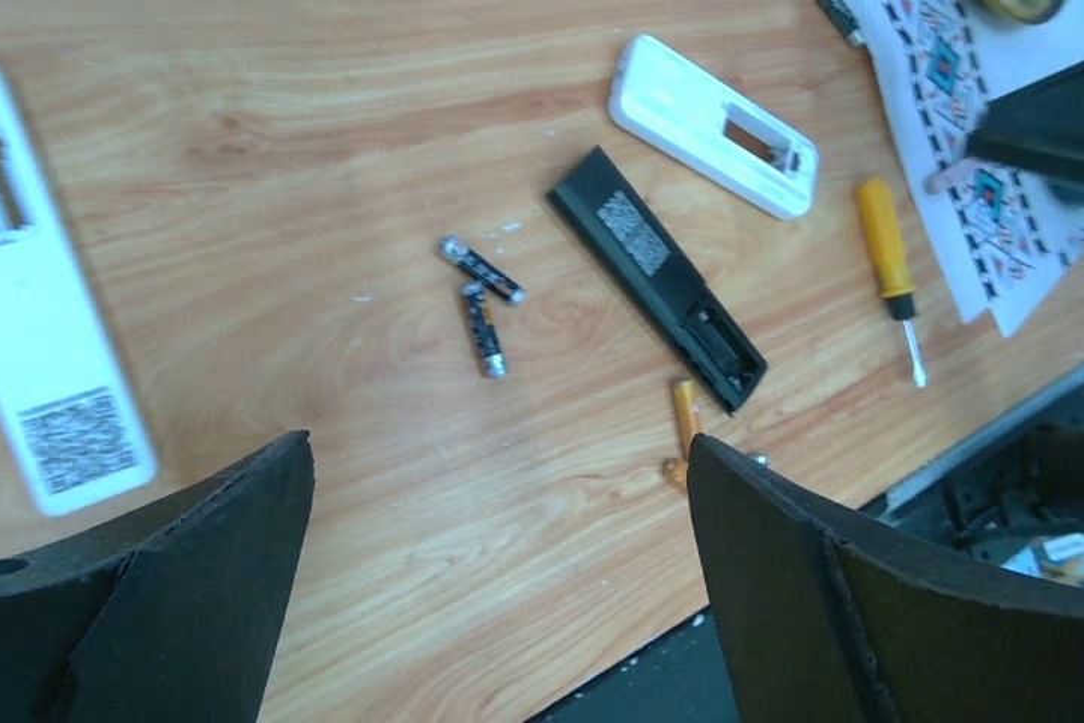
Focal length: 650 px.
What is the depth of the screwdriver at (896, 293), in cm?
41.3
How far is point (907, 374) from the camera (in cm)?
41.1
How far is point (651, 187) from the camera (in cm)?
33.8
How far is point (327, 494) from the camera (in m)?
0.260
